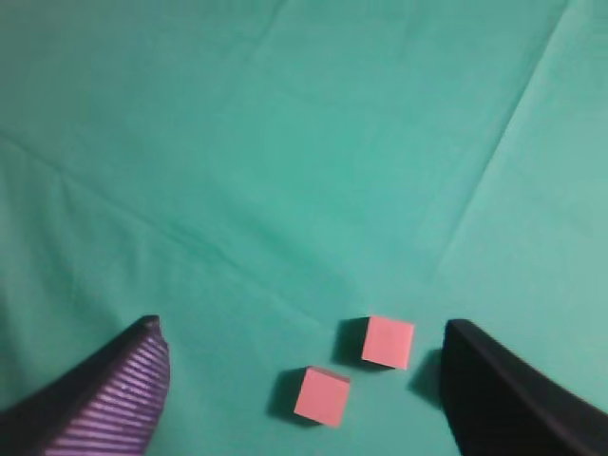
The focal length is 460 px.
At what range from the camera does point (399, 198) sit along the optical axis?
0.366 meters

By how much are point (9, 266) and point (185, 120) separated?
0.647 feet

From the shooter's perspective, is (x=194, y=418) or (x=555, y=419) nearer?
(x=555, y=419)

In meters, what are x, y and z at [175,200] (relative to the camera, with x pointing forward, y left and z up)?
(0.399, 0.112, 0.008)

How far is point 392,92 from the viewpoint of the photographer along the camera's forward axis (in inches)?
15.41

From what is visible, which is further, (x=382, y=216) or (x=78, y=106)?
(x=78, y=106)

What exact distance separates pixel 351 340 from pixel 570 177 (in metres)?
0.204

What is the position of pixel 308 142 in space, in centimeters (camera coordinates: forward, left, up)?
(39.2, -0.2, 5.8)

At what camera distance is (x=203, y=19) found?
0.442m

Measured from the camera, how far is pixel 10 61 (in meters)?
0.469

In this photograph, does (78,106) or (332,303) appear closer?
(332,303)

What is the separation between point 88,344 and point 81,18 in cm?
31.5

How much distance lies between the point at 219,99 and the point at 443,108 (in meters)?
0.193

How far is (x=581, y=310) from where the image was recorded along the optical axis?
0.324 m

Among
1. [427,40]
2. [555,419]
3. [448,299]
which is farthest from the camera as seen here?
[427,40]

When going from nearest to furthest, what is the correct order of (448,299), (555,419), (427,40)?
(555,419), (448,299), (427,40)

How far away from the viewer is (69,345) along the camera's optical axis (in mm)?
379

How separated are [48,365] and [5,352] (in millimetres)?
43

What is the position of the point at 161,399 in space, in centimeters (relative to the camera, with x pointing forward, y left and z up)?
(11.2, 3.5, -4.5)

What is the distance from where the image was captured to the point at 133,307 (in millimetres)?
380

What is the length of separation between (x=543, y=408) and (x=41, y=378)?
40.3 centimetres

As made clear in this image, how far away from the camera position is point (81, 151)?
0.427 m

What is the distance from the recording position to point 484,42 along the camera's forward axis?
391mm
